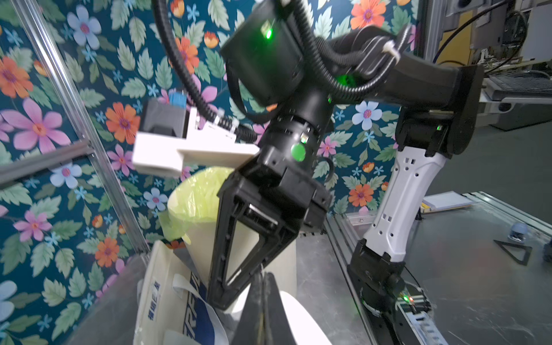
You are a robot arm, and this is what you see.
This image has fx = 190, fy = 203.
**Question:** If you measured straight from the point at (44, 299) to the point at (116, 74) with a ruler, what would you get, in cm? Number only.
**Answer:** 57.6

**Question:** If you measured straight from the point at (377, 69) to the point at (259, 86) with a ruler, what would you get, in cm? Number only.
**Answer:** 11.3

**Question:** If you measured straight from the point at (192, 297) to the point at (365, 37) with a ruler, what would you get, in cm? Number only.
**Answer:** 41.5

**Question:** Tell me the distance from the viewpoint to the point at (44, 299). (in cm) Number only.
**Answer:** 46.0

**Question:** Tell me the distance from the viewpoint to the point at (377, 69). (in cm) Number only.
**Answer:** 18.0

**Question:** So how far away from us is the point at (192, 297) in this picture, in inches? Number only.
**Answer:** 12.9

